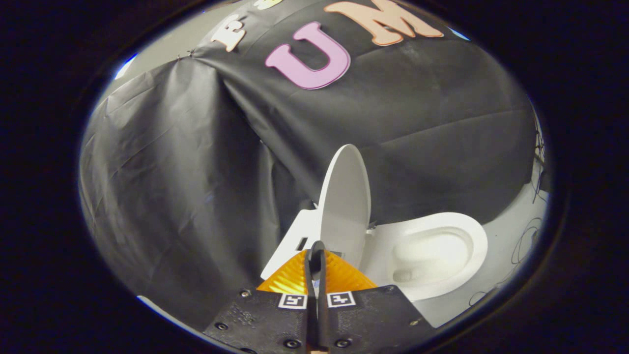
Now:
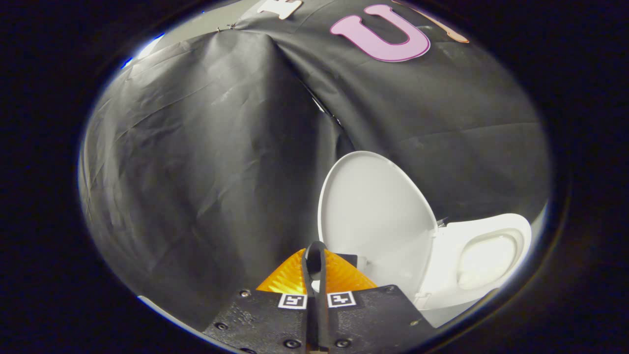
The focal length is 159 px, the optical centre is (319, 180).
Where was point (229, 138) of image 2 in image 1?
[192, 176]
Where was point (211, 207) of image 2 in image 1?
[186, 225]
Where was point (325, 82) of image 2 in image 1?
[260, 119]
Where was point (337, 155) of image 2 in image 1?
[273, 180]
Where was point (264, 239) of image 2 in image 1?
[225, 245]
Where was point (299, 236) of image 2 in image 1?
[250, 243]
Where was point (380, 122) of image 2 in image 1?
[308, 146]
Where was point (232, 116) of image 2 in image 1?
[192, 158]
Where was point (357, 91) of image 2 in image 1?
[286, 122]
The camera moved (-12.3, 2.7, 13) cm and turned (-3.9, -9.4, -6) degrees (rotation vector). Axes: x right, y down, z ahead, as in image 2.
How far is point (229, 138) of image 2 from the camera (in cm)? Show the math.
Same point in image 1: (192, 176)
Lens distortion: too large to triangulate
Estimated depth ≈ 29.9 cm
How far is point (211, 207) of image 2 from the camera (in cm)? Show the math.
Same point in image 1: (186, 225)
Lens distortion: too large to triangulate
Estimated depth ≈ 27.4 cm
